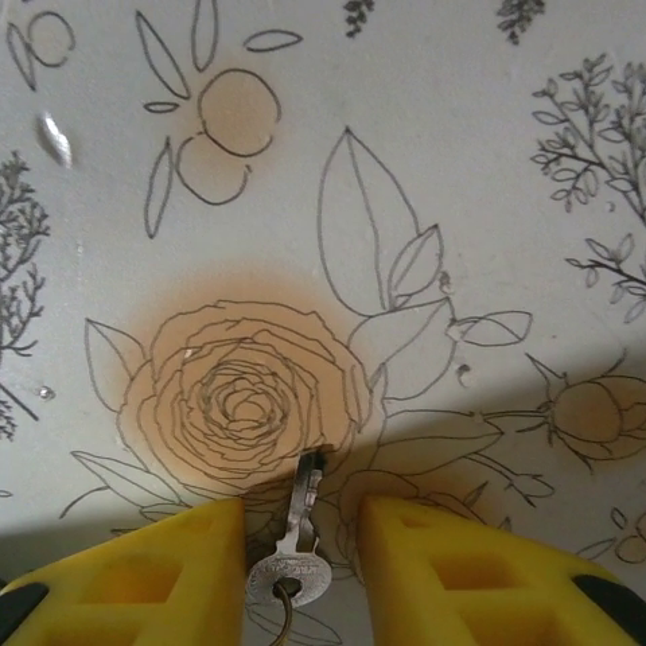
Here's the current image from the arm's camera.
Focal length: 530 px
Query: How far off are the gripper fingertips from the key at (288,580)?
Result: 0.012 m
